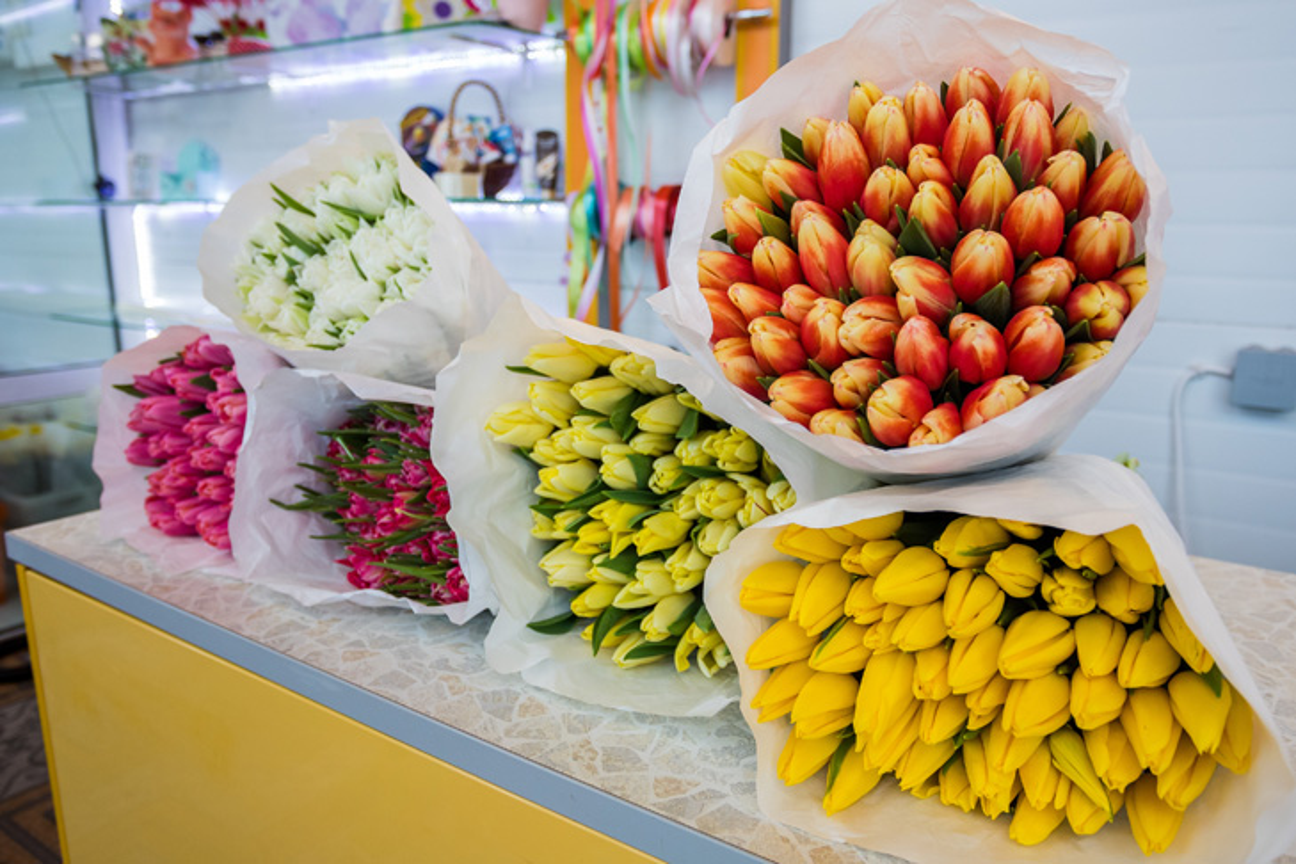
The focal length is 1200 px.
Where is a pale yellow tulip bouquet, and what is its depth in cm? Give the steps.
Pixel: (633, 498)
Edge pixels: (569, 338), (708, 676)
Size in pixels = √((708 - 569)² + (676 - 338)²) = 365 px
Real size ≈ 26.1 cm
Distance from the camera = focal length · real size / size in pixels = 1200 · 26.1 / 365 = 85.8 cm
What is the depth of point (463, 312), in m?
1.00
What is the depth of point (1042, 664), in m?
0.68
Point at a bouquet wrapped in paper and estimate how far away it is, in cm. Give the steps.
Pixel: (351, 260)
Edge pixels: (223, 214), (493, 310)
Size in pixels = √((493 - 223)² + (310 - 214)²) = 287 px
Real size ≈ 25.0 cm
Distance from the camera = focal length · real size / size in pixels = 1200 · 25.0 / 287 = 104.5 cm
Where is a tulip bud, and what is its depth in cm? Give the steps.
Pixel: (843, 166)
Edge pixels: (841, 208), (843, 123)
Size in pixels = √((843 - 841)² + (208 - 123)²) = 85 px
Real size ≈ 5.3 cm
Distance from the camera = focal length · real size / size in pixels = 1200 · 5.3 / 85 = 74.8 cm
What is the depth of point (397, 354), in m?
1.01
